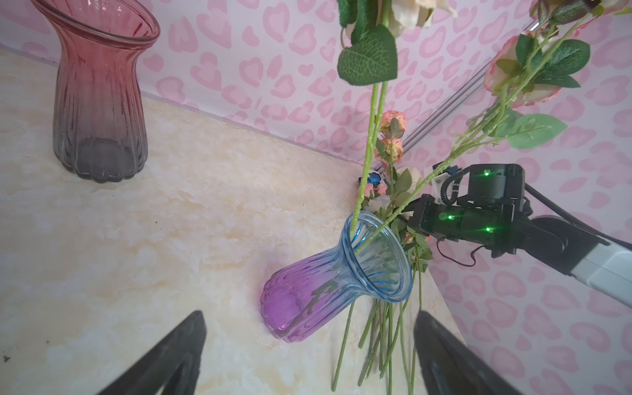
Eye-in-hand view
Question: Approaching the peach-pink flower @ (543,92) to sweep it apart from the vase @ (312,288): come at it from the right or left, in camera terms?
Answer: Left.

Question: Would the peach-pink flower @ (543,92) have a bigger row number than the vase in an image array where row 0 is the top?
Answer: No.

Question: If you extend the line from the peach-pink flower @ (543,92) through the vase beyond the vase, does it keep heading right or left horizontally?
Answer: Left.

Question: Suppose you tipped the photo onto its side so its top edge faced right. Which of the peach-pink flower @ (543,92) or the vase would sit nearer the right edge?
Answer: The peach-pink flower.

